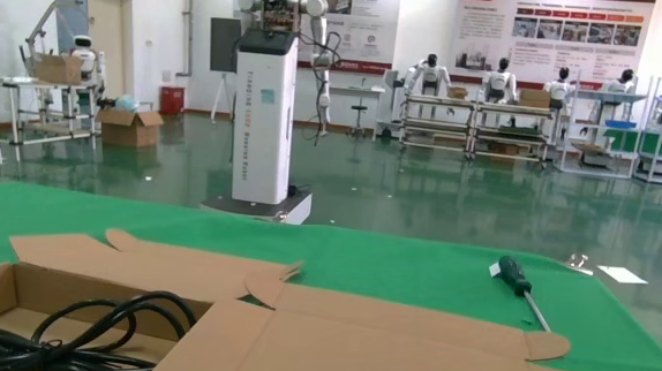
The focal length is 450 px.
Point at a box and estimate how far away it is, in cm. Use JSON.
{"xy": [130, 129], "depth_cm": 512.1}
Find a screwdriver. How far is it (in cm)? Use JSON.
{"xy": [510, 269], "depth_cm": 67.0}
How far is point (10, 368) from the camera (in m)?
0.35
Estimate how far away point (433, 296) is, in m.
0.61
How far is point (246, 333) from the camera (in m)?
0.41
